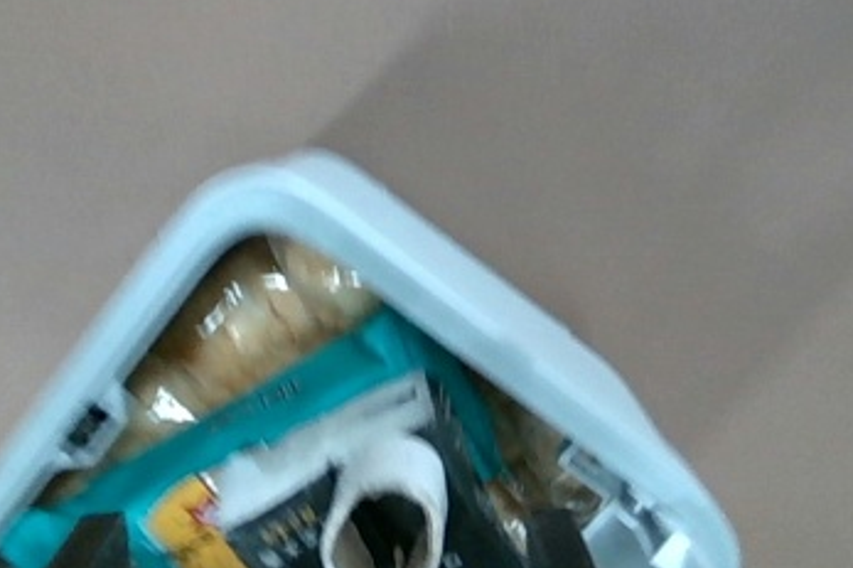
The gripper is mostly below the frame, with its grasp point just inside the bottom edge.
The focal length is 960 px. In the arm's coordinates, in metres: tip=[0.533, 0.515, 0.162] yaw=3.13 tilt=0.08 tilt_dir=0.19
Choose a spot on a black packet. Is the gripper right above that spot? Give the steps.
Black packet: pixel (288, 549)
Going straight down, the gripper lands at: (347, 471)
Offset right in the image ≈ -0.012 m
Offset up in the image ≈ -0.016 m
Image right, in the arm's axes = (cos(yaw), sin(yaw)) = (cos(3.13), sin(3.13)) = (-1.000, 0.012)
Image up, in the arm's axes = (-sin(yaw), cos(yaw)) = (-0.012, -1.000)
Move = offset right · image right + offset up · image up = -0.012 · (-1.000, 0.012) + (-0.016) · (-0.012, -1.000) = (0.012, 0.016) m
Target = tip + move = (0.533, 0.515) + (0.012, 0.016) = (0.545, 0.531) m
Length of the move = √(0.012² + 0.016²) = 0.02000 m
Lined up (within 0.02 m)? 0.02000 ≥ 0.02, so no
